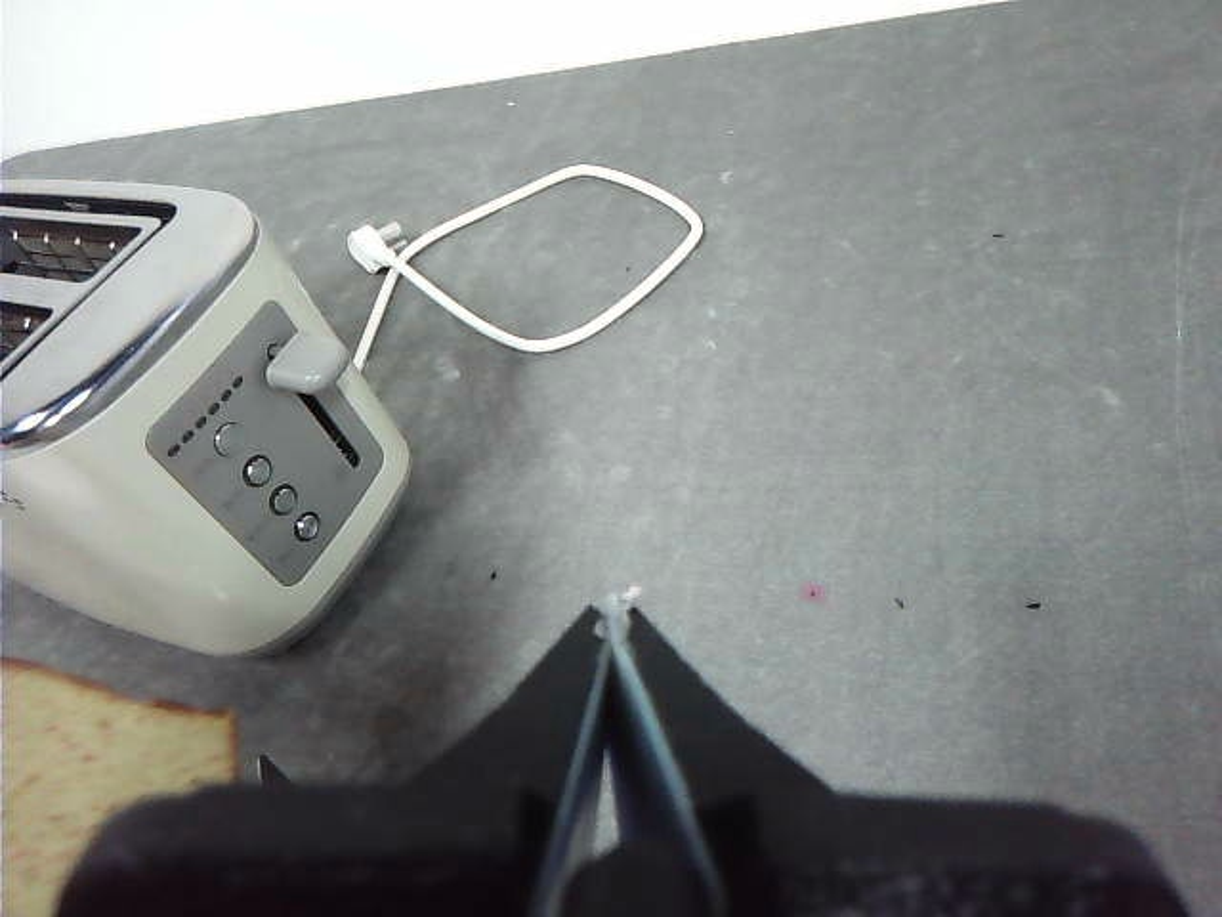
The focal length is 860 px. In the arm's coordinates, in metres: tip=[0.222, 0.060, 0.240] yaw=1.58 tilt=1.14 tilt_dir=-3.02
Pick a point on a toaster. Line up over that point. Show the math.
Toaster: at (205, 467)
Going straight down, the gripper lands: below the image
Offset right in the image ≈ -0.198 m
Offset up in the image ≈ 0.162 m
Image right, in the arm's axes = (cos(yaw), sin(yaw)) = (cos(1.58), sin(1.58)) = (-0.009, 1.000)
Image up, in the arm's axes = (-sin(yaw), cos(yaw)) = (-1.000, -0.009)
Move = offset right · image right + offset up · image up = -0.198 · (-0.009, 1.000) + 0.162 · (-1.000, -0.009) = (-0.160, -0.199) m
New position = tip + move = (0.222, 0.060) + (-0.160, -0.199) = (0.062, -0.139) m
Length of the move = √((-0.160)² + (-0.199)²) = 0.255 m
Lined up before the move (within 0.02 m)? 0.255 ≥ 0.02, so no
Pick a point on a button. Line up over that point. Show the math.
Button: at (256, 472)
Going straight down, the gripper lands: below the image
Offset right in the image ≈ -0.190 m
Offset up in the image ≈ 0.175 m
Image right, in the arm's axes = (cos(yaw), sin(yaw)) = (cos(1.58), sin(1.58)) = (-0.009, 1.000)
Image up, in the arm's axes = (-sin(yaw), cos(yaw)) = (-1.000, -0.009)
Move = offset right · image right + offset up · image up = -0.190 · (-0.009, 1.000) + 0.175 · (-1.000, -0.009) = (-0.173, -0.192) m
New position = tip + move = (0.222, 0.060) + (-0.173, -0.192) = (0.049, -0.132) m
Length of the move = √((-0.173)² + (-0.192)²) = 0.258 m
Lined up before the move (within 0.02 m)? 0.258 ≥ 0.02, so no
